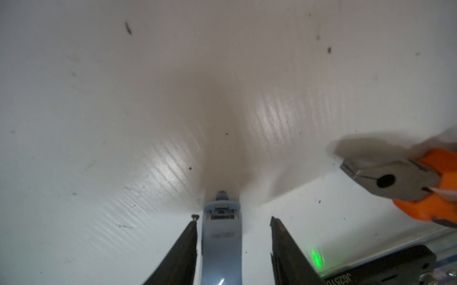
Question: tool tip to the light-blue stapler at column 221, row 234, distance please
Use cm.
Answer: 1

